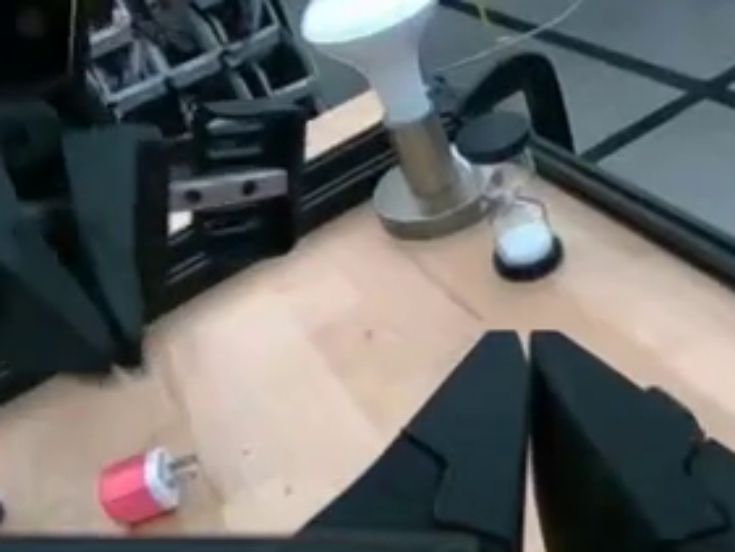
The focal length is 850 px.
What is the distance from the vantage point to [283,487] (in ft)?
1.542

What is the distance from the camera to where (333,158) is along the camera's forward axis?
702mm

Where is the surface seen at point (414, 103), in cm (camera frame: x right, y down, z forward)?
(3.3, -11.8, 57.3)

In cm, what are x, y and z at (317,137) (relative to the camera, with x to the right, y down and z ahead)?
(-4.2, -12.3, 75.2)

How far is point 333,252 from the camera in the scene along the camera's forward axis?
633 mm

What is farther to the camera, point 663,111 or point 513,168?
point 663,111

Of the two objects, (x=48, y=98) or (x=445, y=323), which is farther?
(x=445, y=323)

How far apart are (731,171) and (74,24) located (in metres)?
1.839

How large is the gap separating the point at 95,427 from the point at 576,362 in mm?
522

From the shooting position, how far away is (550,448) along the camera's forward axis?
87 millimetres

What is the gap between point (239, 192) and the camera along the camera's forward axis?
28.6 centimetres

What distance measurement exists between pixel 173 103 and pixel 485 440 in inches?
86.25

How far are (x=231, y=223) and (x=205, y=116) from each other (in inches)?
1.65

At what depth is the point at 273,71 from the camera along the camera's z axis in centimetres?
225.7

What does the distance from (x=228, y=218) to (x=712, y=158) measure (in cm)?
183.5

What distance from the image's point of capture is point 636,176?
1.948 m

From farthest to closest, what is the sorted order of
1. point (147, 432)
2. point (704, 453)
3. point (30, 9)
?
point (147, 432) > point (30, 9) > point (704, 453)

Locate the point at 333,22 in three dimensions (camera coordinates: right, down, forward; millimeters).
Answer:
(-21, -159, 527)

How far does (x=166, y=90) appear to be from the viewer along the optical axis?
2132 mm

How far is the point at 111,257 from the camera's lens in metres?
0.224

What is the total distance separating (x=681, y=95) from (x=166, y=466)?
6.610ft

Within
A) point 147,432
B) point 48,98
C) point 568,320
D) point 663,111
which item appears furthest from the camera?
point 663,111

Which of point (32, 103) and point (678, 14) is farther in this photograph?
point (678, 14)
